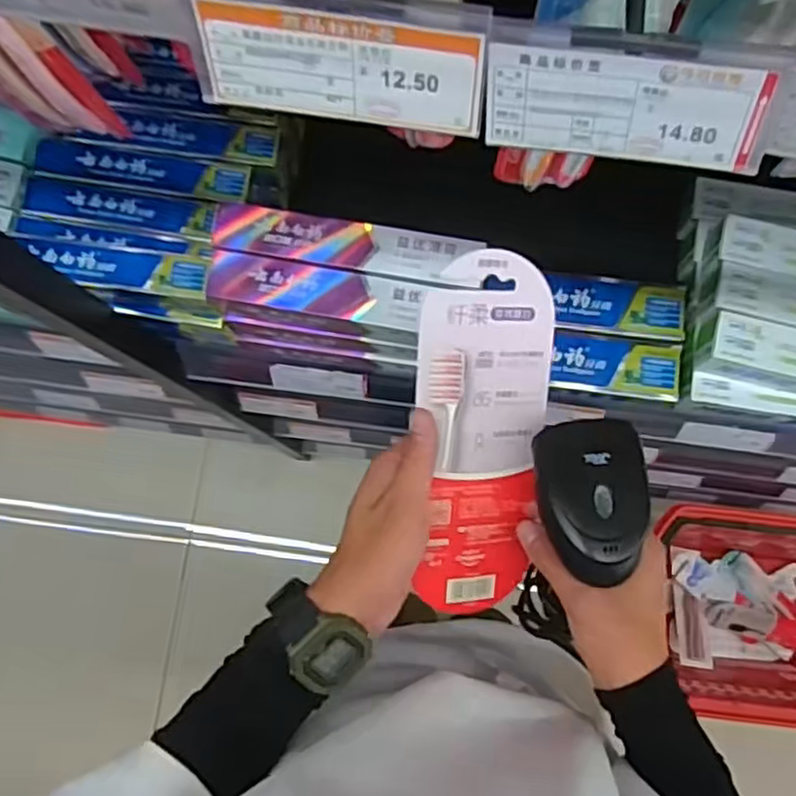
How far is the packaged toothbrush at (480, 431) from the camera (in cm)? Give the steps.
Edge pixels: (488, 248), (475, 611)
Real size across the line of sight ≈ 21.6 cm
Apparent size = sqrt((488 - 475)^2 + (611 - 248)^2) = 363 px
Focal length ≈ 730 px
Depth = focal length * real size / apparent size = 730 * 21.6 / 363 = 43.4 cm
